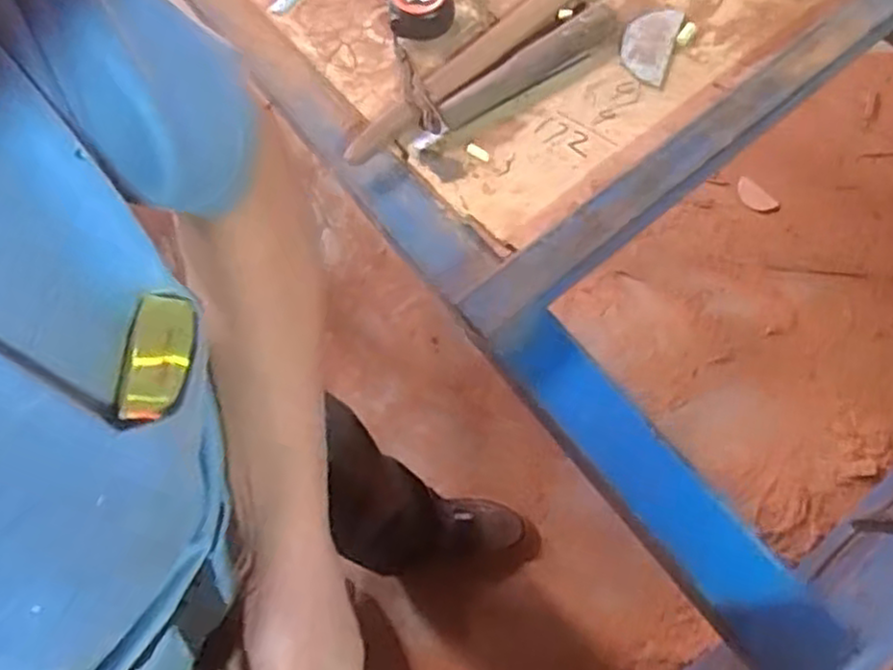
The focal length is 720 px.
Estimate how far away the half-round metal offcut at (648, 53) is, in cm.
68.1
